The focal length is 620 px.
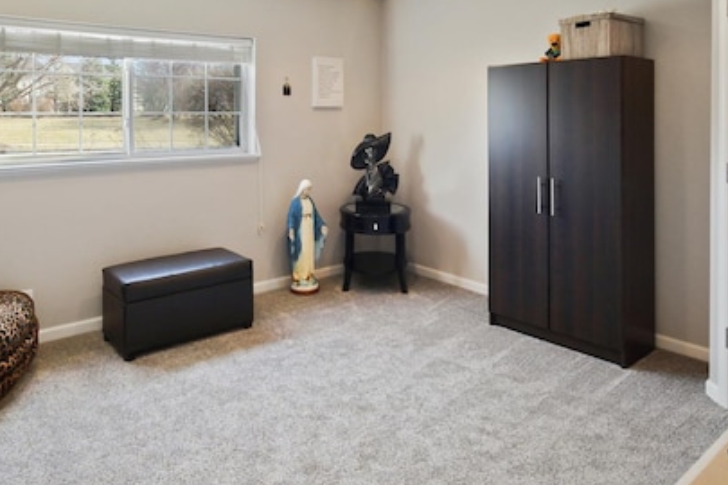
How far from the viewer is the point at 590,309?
3.67 metres

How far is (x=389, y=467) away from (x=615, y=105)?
222 centimetres

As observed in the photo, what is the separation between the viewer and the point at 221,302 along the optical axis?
3.83 m

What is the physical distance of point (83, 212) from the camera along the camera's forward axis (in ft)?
12.2

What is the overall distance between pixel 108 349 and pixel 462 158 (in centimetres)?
286

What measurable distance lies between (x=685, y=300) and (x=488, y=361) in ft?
3.92

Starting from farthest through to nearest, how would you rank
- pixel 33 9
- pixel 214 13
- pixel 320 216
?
1. pixel 320 216
2. pixel 214 13
3. pixel 33 9

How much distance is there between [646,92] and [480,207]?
149 centimetres

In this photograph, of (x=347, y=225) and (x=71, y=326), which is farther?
(x=347, y=225)

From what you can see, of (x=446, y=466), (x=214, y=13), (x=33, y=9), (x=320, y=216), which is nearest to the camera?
(x=446, y=466)

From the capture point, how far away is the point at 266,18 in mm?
4472

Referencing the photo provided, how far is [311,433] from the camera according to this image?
273cm

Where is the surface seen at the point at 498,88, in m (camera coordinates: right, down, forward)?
(0.84, -0.97, 3.92)

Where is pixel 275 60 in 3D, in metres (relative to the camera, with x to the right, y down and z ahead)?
(-0.67, -1.39, 4.58)

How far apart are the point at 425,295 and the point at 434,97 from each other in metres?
1.56

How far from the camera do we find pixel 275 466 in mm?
2476

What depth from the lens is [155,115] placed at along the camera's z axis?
4.11 meters

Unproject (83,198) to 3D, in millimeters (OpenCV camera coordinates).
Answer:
(-1754, -274, 3724)

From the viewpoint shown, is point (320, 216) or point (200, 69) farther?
point (320, 216)

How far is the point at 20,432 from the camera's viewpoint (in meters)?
2.64

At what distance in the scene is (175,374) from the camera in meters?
3.27

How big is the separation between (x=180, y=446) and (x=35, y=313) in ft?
4.72

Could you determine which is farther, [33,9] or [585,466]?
[33,9]
